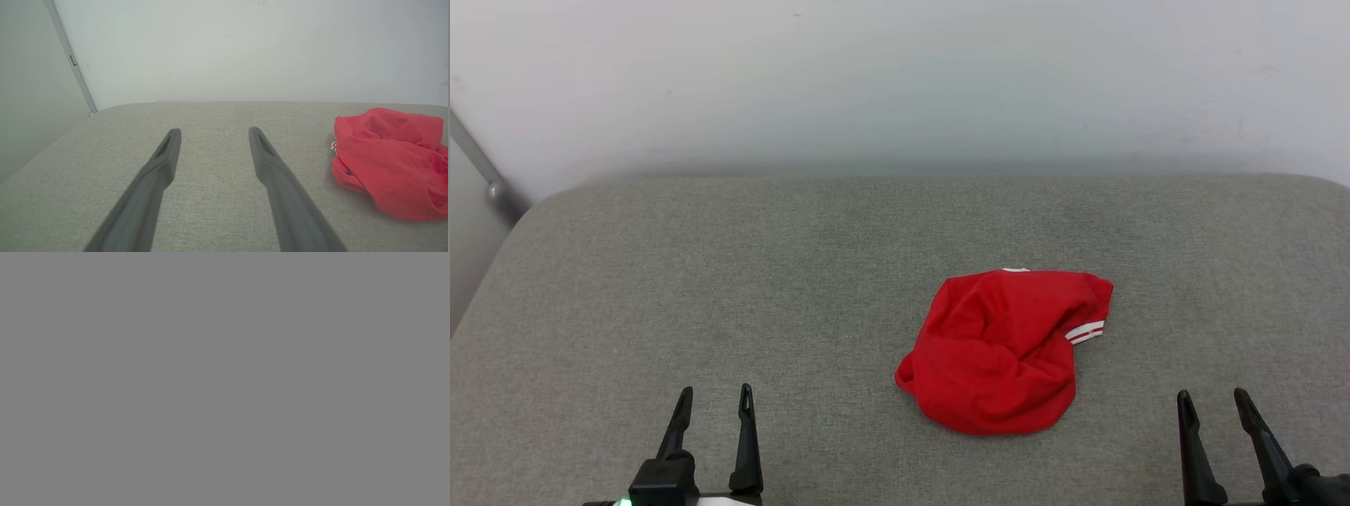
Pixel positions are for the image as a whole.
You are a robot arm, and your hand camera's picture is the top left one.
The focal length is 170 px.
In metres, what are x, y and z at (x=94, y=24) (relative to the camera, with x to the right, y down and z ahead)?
(-0.423, -0.321, 0.549)

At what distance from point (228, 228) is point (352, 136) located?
0.638 feet

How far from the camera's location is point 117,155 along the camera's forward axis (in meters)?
0.289

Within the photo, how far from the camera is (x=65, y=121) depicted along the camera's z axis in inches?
22.88

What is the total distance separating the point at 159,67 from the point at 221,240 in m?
0.592

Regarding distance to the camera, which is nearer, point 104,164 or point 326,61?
point 104,164

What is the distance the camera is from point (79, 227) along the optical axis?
191 mm

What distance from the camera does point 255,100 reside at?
66.6 cm

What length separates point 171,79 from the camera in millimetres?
640

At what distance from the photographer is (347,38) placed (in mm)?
548

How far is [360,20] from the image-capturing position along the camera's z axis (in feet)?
1.709

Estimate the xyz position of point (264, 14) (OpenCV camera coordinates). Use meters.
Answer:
(0.130, -0.335, 0.526)

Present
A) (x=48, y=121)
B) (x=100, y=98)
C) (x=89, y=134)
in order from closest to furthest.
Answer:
(x=89, y=134) → (x=48, y=121) → (x=100, y=98)

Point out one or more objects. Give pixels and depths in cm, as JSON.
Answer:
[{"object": "garment", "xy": [388, 161], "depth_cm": 18.6}]

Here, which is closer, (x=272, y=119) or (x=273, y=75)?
(x=272, y=119)

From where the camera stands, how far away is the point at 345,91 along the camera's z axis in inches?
24.98

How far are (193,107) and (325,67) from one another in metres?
0.487

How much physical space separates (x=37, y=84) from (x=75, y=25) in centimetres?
23.4
